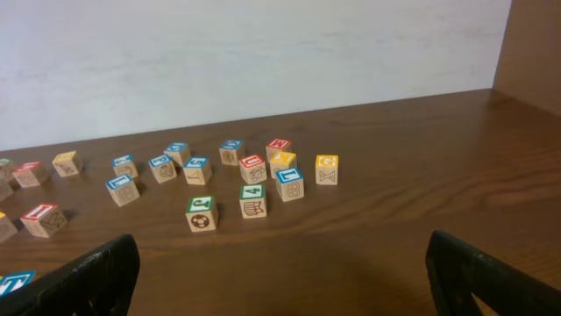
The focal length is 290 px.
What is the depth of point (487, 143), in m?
0.454
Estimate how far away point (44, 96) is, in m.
0.552
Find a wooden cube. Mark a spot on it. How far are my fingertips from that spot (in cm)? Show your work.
Where the fingertips would meet: pixel (277, 261), depth ≈ 9.5 cm
Wooden cube: pixel (44, 219), depth ≈ 34.7 cm
Ahead = object depth - fingertip depth = 34.7 - 9.5 = 25.2 cm
Right of the fingertips ≈ -28.7 cm
Down from the fingertips ≈ 4.3 cm
Distance = sqrt(ahead^2 + right^2 + down^2) = sqrt(25.2^2 + (-28.7)^2 + 4.3^2) = 38.4 cm
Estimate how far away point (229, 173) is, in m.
0.445
